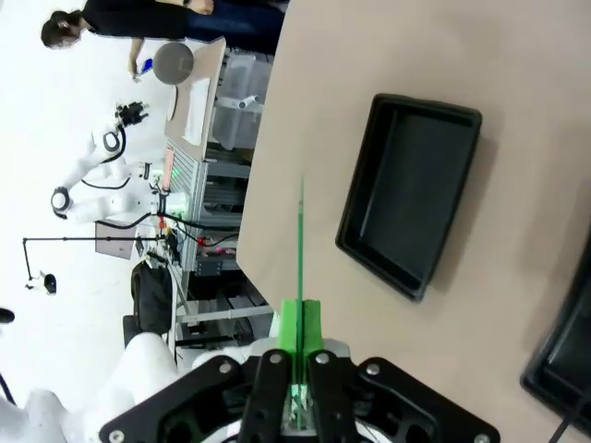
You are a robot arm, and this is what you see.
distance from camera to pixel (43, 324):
2482 mm
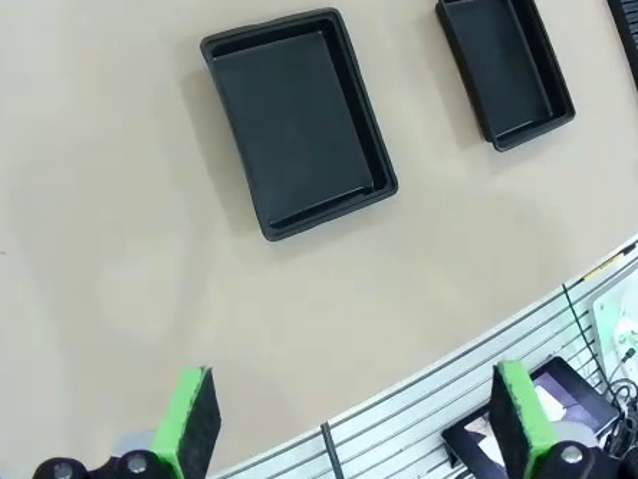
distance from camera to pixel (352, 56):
471 mm
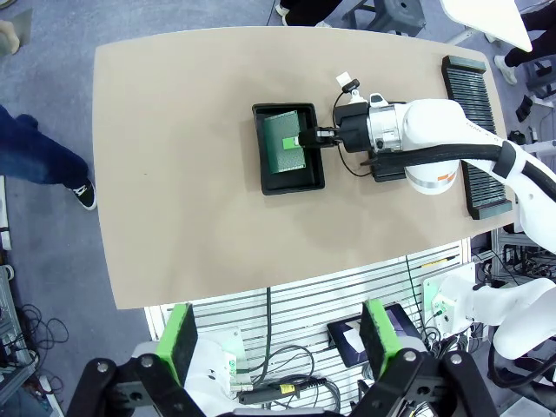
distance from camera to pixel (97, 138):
576 mm
